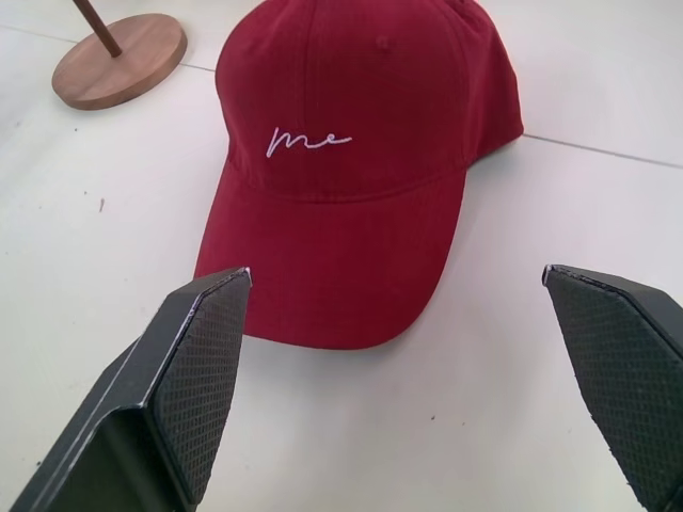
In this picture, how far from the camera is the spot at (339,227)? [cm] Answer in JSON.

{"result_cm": 20.3}

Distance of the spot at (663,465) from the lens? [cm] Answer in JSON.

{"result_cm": 6.6}

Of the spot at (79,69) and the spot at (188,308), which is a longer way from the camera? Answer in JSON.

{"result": "spot at (79,69)"}

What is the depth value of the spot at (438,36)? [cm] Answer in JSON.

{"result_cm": 18.7}

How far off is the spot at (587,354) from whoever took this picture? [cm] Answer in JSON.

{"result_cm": 8.5}

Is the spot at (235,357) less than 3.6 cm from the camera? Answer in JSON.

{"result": false}

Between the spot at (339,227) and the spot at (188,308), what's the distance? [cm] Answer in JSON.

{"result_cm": 13.5}

